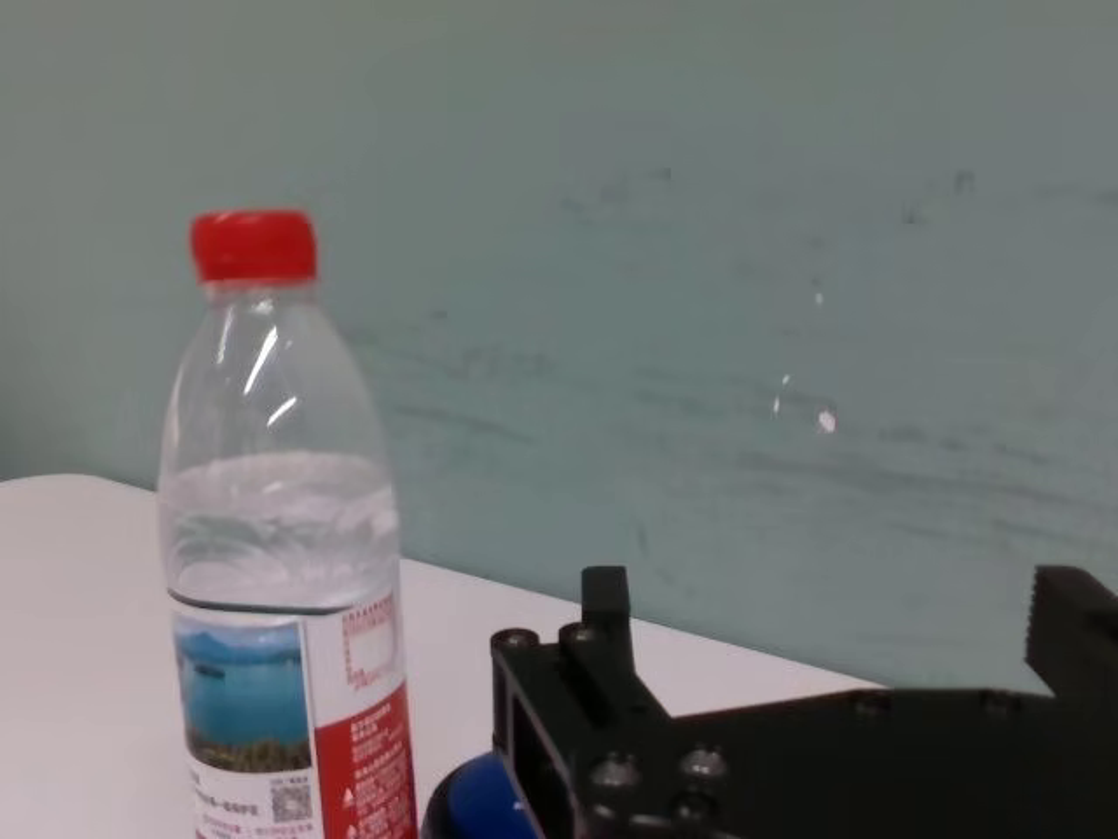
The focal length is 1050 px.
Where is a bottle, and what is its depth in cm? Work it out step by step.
Location: (276, 502)
Opposite edges: (161, 535), (395, 520)
Size in pixels = √((395 − 161)² + (535 − 520)²) = 234 px
Real size ≈ 6.2 cm
Distance = focal length × real size ÷ size in pixels = 1050 × 6.2 ÷ 234 = 27.8 cm
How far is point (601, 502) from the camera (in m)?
0.592
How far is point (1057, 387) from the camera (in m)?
0.434
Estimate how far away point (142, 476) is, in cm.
89.8
